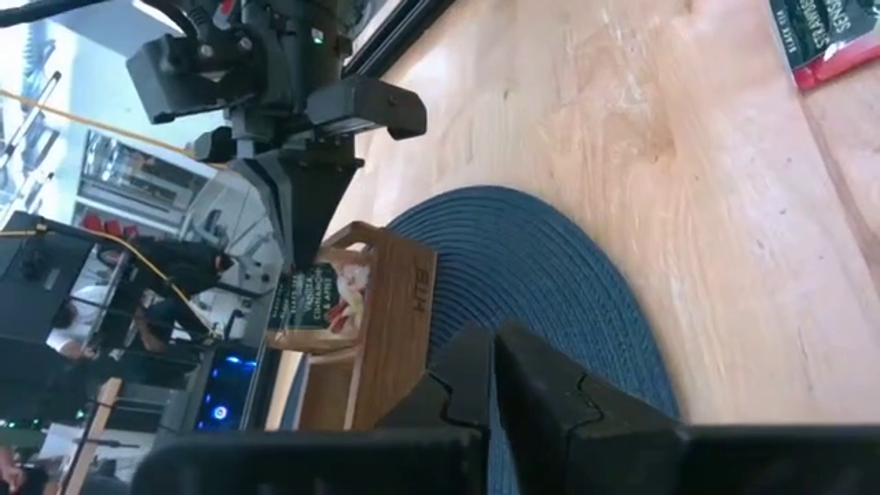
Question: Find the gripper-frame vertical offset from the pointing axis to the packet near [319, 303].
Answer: Move the gripper 0.076 m down.

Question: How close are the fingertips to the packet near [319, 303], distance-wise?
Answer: 0.205 m away.

